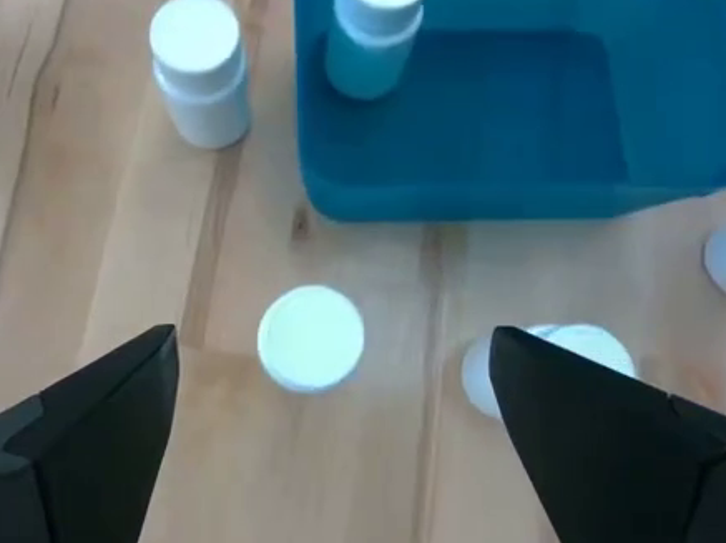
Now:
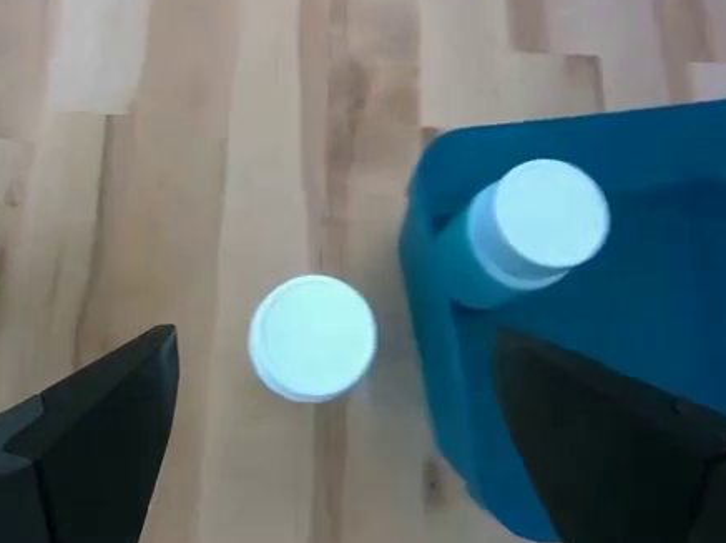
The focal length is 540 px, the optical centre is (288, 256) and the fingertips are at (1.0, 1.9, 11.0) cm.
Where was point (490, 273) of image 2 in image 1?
[350, 35]
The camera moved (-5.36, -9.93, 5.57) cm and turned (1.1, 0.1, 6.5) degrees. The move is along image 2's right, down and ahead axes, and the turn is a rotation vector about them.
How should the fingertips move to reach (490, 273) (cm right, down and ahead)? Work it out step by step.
In image 1: (350, 35)
Lens distortion: small
Corrected for the turn = (350, 35) rotated by (-1.1, -0.1, -6.5) degrees = (324, 42)
Parallax in y = 42 - 273 = -231 px
Pixels from centre = 42 - 256 = -214 px
Depth = (focal length * move down - pixels from centre * move ahead) / parallax = (540 * (-9.93) - (-214) * 5.57) / (-231) = (-5362.2 - (-1191.98)) / (-231) = -4170.22 / (-231) = 18.1 cm
Right of the camera = (x - centre x) * depth / focal length = (490 - 288) * 18.1 / 540 = 6.8 cm
Down from the camera = (y - centre y) * depth / focal length = (273 - 256) * 18.1 / 540 = 0.6 cm
Offset = (right, down, depth) - fingertips = (6.8, 0.6, 18.1) - (1.0, 1.9, 11.0) = (5.8, -1.3, 7.1) cm
Between the fingers? no
